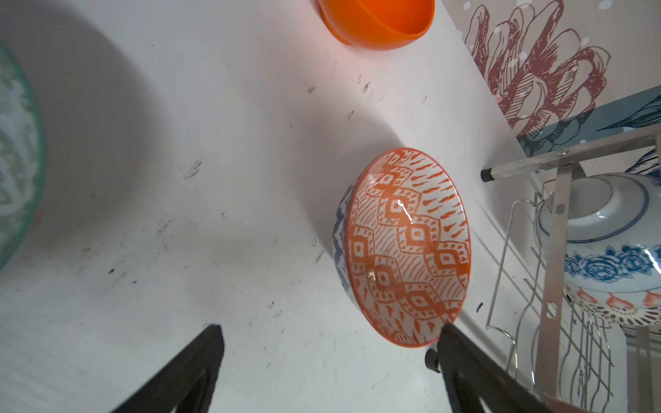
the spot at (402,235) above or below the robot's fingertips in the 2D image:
above
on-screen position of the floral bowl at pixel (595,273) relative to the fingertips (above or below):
above
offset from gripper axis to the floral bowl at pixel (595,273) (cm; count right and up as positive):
(24, -6)
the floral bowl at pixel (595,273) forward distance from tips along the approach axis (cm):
10
